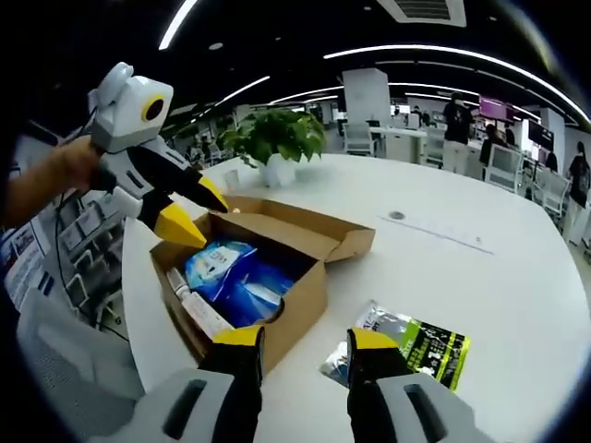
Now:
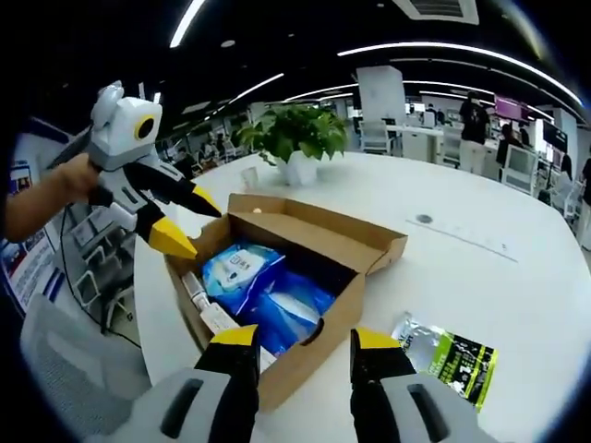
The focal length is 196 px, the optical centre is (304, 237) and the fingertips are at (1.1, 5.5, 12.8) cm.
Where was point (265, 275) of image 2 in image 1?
[238, 266]
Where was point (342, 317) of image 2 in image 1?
[305, 302]
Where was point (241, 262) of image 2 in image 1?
[219, 257]
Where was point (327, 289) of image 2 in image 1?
[291, 276]
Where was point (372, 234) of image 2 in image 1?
[337, 228]
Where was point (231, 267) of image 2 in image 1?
[211, 261]
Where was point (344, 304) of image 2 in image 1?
[305, 288]
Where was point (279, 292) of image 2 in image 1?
[252, 282]
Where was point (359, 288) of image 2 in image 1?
[320, 275]
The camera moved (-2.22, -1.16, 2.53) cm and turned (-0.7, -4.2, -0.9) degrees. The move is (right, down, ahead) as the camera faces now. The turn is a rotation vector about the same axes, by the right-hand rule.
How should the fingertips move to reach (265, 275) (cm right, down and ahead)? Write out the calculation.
Same point in image 1: (238, 266)
Lens distortion: small
Corrected for the turn = (238, 266) rotated by (0.7, 4.2, 0.9) degrees = (253, 262)
Shift in y = 262 - 275 = -13 px
Pixels from centre = 262 - 237 = 25 px
Depth = (focal length * move down - pixels from centre * move ahead) / shift = (196 * (-1.16) - 25 * 2.53) / (-13) = (-227.36 - 63.25) / (-13) = -290.61 / (-13) = 22.4 cm
Right of the camera ~ -4.5 cm
Down from the camera ~ 4.5 cm
From the fingertips = (right, down, depth) - fingertips = (-4.5, 4.5, 22.4) - (1.1, 5.5, 12.8) = (-5.6, -1.0, 9.6) cm
Would the fingertips close on that exact spot? no
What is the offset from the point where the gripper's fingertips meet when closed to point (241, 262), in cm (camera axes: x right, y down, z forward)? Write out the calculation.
Same point in image 1: (219, 257)
Lens distortion: small
Corrected for the turn = (219, 257) rotated by (0.7, 4.2, 0.9) degrees = (235, 253)
Shift in y = 253 - 262 = -9 px, too small to triangulate
Estimated depth ~ 29.3 cm
Right of the camera ~ -9.8 cm
Down from the camera ~ 3.9 cm
From the fingertips = (right, down, depth) - fingertips = (-9.8, 3.9, 29.3) - (1.1, 5.5, 12.8) = (-10.9, -1.6, 16.5) cm
Would the fingertips close on that exact spot? no
